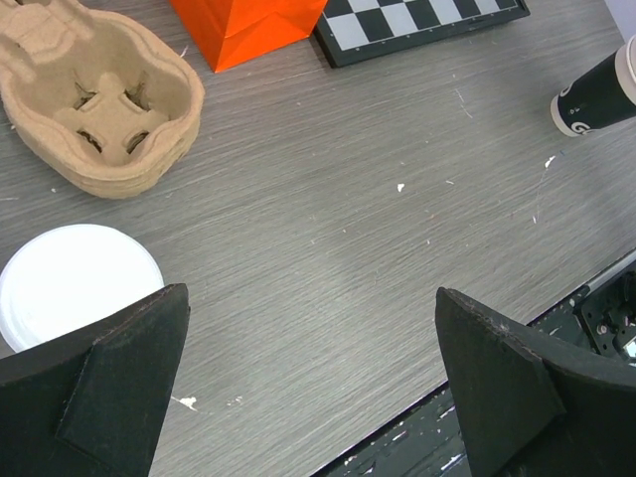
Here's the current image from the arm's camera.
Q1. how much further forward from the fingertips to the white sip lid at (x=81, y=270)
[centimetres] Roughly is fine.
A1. 7

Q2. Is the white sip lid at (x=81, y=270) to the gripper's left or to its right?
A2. left

